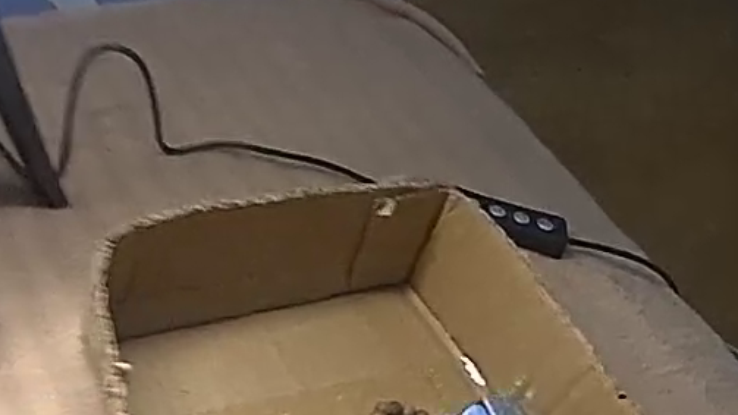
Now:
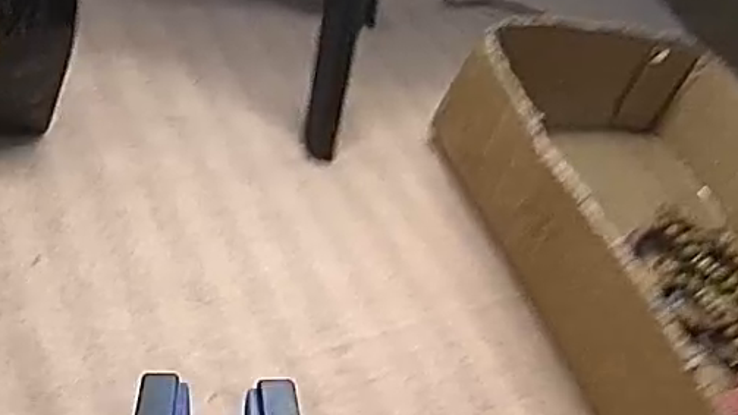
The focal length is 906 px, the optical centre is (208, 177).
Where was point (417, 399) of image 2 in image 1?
out of view
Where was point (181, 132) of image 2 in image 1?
out of view
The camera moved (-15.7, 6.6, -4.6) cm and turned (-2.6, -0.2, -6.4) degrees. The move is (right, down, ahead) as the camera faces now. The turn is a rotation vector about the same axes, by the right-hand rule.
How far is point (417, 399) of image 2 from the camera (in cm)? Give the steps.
Match in image 1: out of view, so can't triangulate
Depth ≈ 30.2 cm
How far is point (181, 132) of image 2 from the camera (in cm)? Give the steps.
Match in image 1: out of view, so can't triangulate
Depth ≈ 36.9 cm
